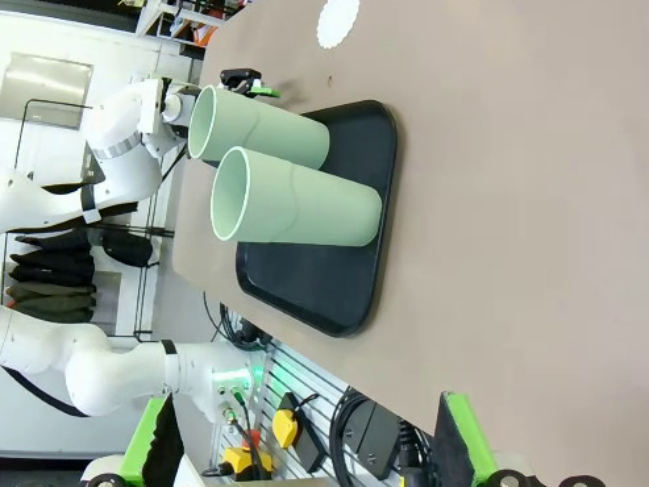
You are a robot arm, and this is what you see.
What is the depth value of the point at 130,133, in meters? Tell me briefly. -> Looks like 0.7 m.
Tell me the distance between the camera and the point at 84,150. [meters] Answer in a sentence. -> It's roughly 3.8 m from the lens.
